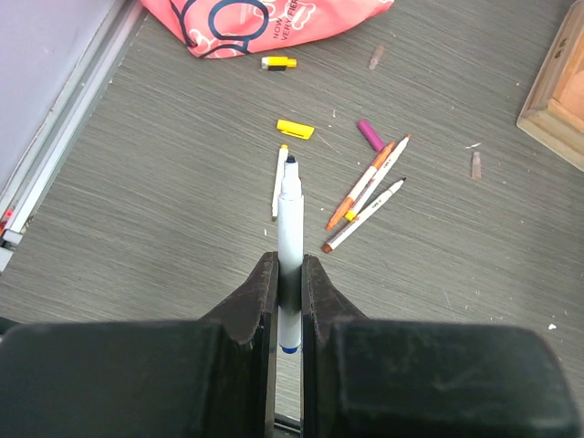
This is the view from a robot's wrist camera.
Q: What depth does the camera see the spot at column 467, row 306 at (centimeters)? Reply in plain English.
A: The z-distance from the camera to the spot at column 467, row 306 is 41cm.
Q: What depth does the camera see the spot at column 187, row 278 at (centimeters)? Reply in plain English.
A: The z-distance from the camera to the spot at column 187, row 278 is 37cm.
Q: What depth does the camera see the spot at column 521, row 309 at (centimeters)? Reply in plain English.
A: The z-distance from the camera to the spot at column 521, row 309 is 43cm.
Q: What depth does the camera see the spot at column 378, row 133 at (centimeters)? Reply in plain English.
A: The z-distance from the camera to the spot at column 378, row 133 is 43cm.
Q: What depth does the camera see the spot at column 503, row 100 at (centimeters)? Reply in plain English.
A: The z-distance from the camera to the spot at column 503, row 100 is 48cm.
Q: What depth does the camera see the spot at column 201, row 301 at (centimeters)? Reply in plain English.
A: The z-distance from the camera to the spot at column 201, row 301 is 37cm.
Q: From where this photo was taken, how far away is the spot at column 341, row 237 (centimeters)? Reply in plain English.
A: By my estimate, the spot at column 341, row 237 is 39cm from the camera.
